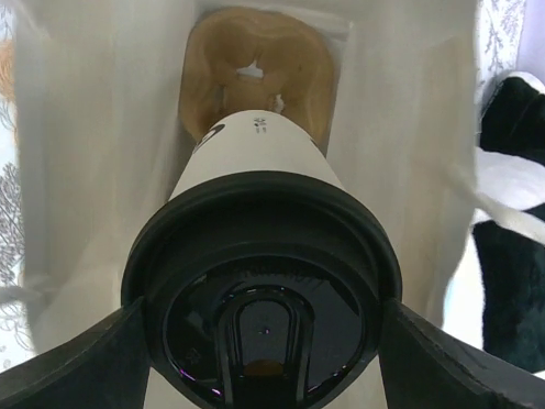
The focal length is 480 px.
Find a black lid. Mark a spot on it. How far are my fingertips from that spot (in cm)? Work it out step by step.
Where the fingertips would meet: pixel (264, 306), depth ≈ 14.9 cm
Black lid: pixel (264, 266), depth ≈ 12.8 cm
Forward = object depth − fingertip depth = 12.8 − 14.9 = -2.1 cm
Right of the fingertips ≈ 0.0 cm
Down from the fingertips ≈ -1.3 cm
Straight-line distance = √(forward² + right² + down²) = √((-2.1)² + 0.0² + (-1.3)²) = 2.5 cm
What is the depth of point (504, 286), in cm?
40.1
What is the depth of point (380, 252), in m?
0.14
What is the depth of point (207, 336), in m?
0.14
